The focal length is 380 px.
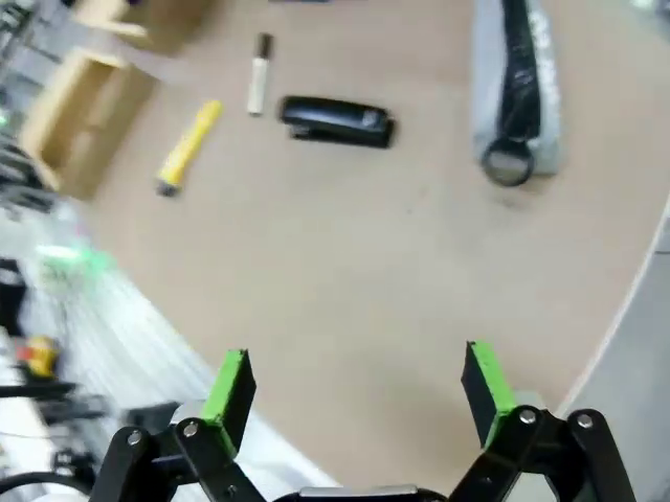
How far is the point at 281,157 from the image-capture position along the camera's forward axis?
42.1 cm

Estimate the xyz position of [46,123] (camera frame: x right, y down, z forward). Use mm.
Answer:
(-572, -267, 564)

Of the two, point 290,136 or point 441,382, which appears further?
point 290,136

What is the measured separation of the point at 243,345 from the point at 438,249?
0.747ft

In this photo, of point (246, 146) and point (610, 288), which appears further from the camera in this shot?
point (246, 146)

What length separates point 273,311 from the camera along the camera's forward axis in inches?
15.41

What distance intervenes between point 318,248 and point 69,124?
0.61 meters

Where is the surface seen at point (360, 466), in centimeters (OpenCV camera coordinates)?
(2.5, 20.3, 33.2)

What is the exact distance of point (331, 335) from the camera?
1.194 feet

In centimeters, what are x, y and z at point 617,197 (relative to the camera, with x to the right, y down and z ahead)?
(26.0, -5.7, 27.9)

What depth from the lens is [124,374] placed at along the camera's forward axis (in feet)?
2.17

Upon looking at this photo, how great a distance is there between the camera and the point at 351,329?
0.36 m

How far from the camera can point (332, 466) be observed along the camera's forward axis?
1.122 feet

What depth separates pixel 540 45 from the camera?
29.0 cm

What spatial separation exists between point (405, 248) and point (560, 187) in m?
0.16

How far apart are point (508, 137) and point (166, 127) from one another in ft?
1.57

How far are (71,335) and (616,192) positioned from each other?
1.04 m

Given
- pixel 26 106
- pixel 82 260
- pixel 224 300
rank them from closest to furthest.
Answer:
1. pixel 224 300
2. pixel 82 260
3. pixel 26 106

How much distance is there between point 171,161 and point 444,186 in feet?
1.22

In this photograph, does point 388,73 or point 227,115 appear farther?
point 227,115

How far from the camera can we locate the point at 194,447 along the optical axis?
0.09 m

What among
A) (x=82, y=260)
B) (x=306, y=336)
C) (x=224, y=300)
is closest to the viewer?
(x=306, y=336)

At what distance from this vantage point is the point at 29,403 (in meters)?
0.65
